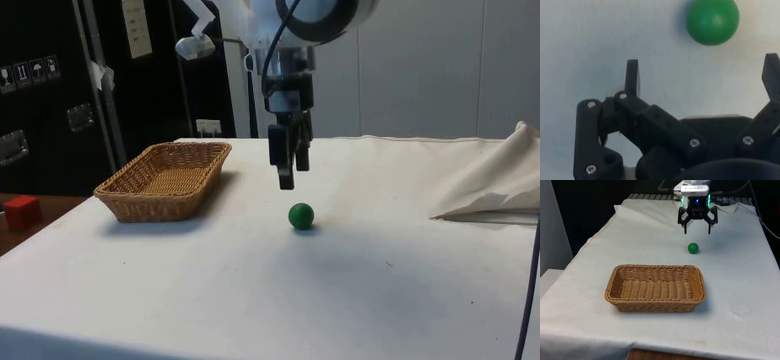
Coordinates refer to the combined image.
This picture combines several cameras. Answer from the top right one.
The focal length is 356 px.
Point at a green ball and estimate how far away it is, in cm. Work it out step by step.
Position in the image: (713, 17)
Opposite edges: (685, 18), (739, 18)
Apparent size = 739 - 685 = 54 px
Physical size ~ 4.3 cm
Distance = focal length * physical size / apparent size = 356 * 4.3 / 54 = 28.3 cm
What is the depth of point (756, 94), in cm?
37.3
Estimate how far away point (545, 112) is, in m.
0.41
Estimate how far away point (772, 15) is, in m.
0.31
